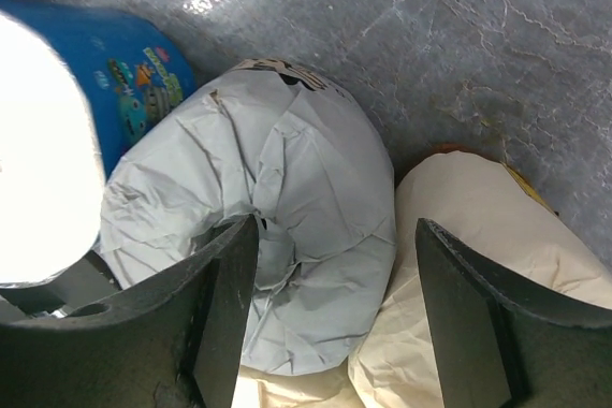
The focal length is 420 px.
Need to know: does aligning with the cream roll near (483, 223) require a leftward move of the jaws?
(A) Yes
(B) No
B

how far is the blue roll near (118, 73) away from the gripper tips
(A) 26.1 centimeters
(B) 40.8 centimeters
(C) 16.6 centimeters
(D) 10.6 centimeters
D

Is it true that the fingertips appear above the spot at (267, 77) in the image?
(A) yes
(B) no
B

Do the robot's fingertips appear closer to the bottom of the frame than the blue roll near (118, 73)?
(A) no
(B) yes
B

